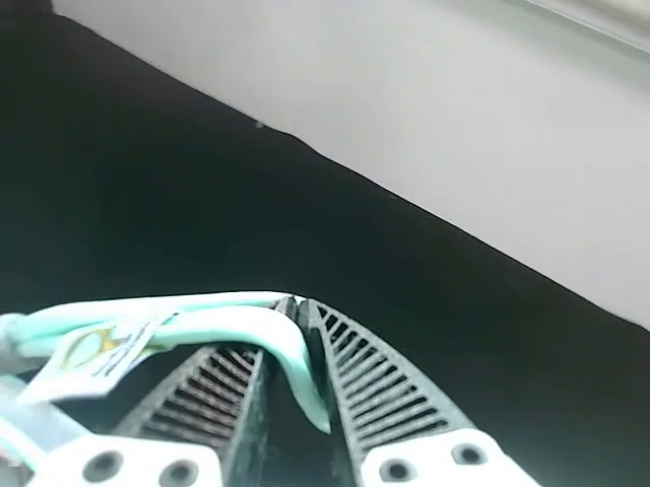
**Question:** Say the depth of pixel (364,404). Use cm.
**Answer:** 9.3 cm

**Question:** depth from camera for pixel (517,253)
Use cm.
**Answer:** 46.4 cm

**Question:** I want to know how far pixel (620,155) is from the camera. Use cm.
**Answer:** 34.5 cm

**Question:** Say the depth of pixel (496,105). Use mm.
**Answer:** 363 mm

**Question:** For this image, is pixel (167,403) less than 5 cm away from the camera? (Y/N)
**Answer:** N

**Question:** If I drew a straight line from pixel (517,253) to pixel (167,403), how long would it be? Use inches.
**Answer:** 17.0 in

